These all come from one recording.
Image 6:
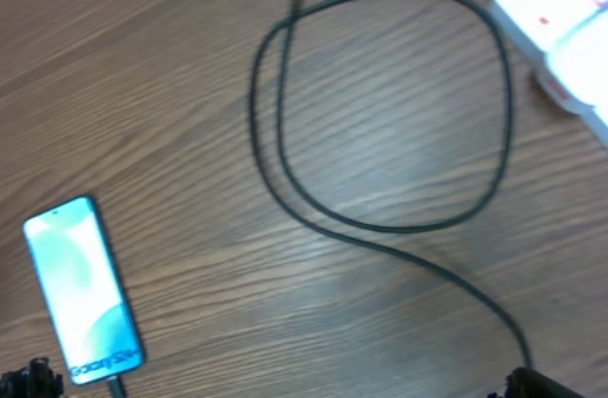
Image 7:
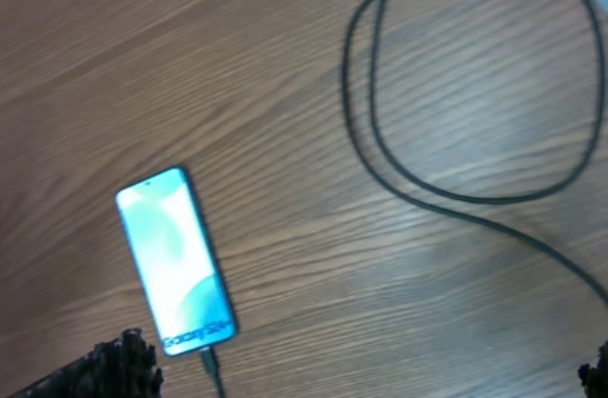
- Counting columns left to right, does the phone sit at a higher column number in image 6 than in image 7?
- No
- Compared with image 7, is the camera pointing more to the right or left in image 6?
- Right
